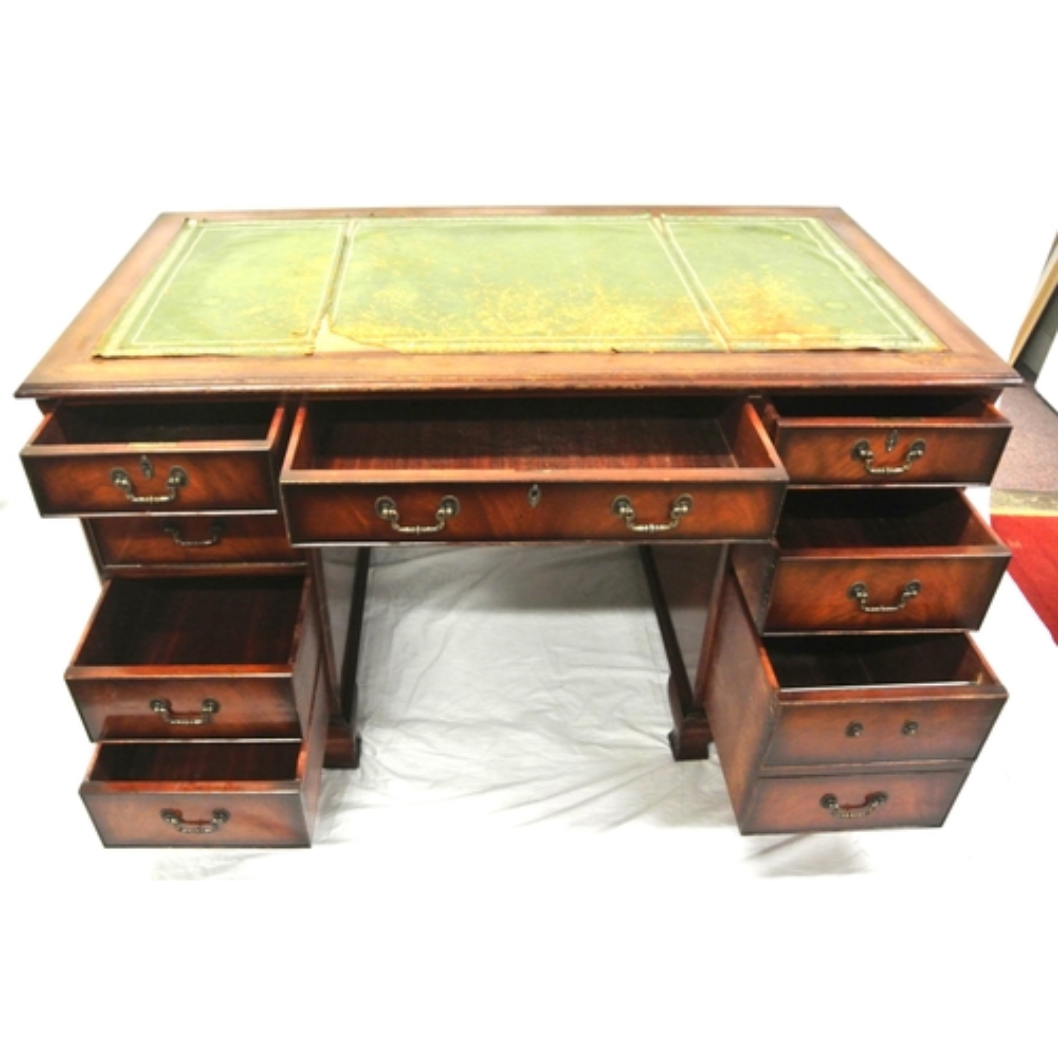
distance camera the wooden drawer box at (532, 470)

It's 166.4 cm away.

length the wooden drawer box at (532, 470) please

62.0 cm or so.

